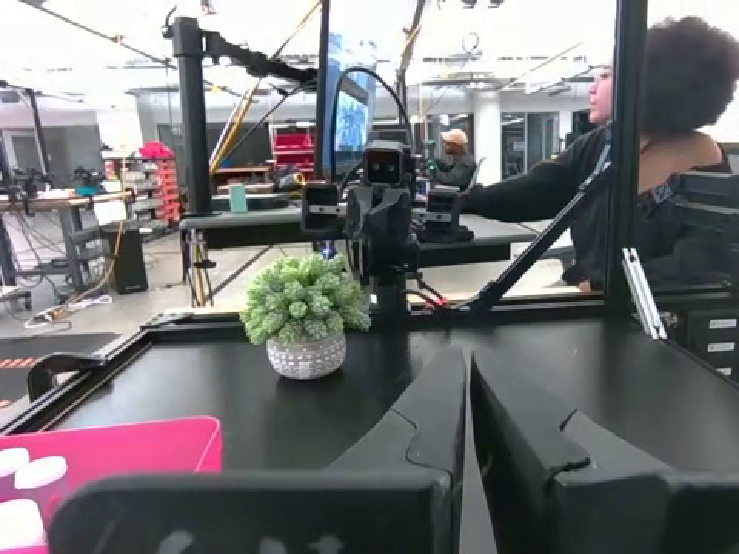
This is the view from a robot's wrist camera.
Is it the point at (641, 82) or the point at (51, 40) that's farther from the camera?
the point at (51, 40)
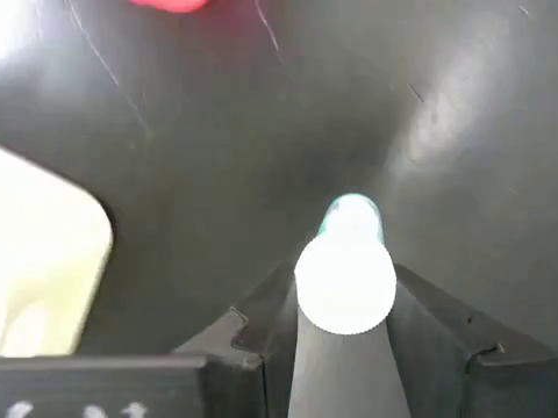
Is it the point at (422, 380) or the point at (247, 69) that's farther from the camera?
the point at (247, 69)
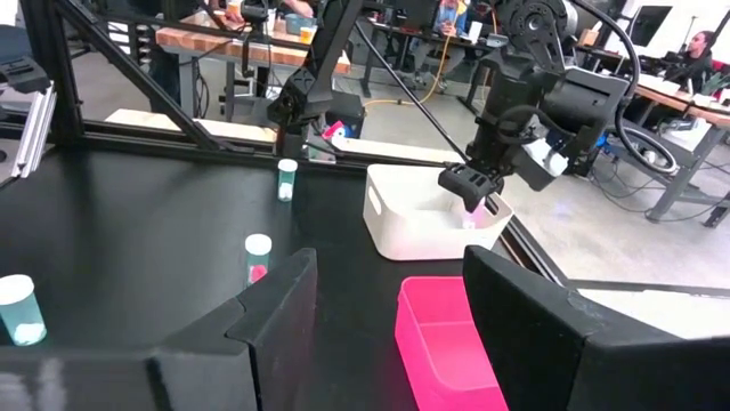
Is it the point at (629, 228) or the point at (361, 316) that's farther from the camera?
the point at (629, 228)
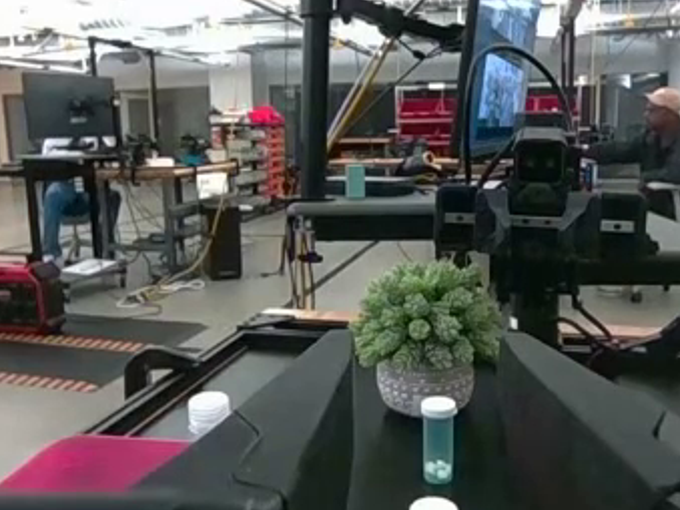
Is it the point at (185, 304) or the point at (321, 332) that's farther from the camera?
the point at (185, 304)
